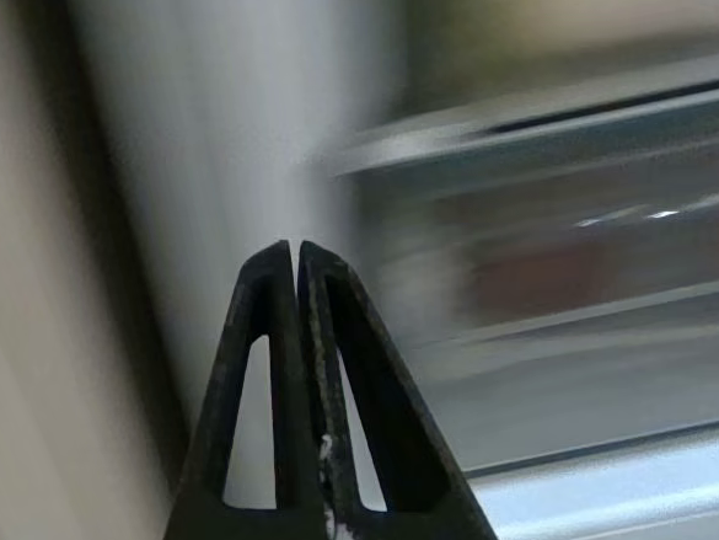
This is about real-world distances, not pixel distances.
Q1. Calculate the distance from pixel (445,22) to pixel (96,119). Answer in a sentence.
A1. That's roughly 112 mm.

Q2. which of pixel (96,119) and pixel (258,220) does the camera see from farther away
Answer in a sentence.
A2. Pixel (258,220) is the more distant one.

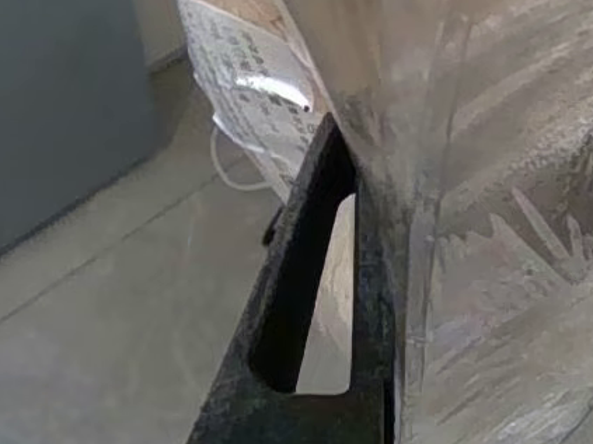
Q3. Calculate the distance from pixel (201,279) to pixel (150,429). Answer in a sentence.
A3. That's roughly 202 mm.

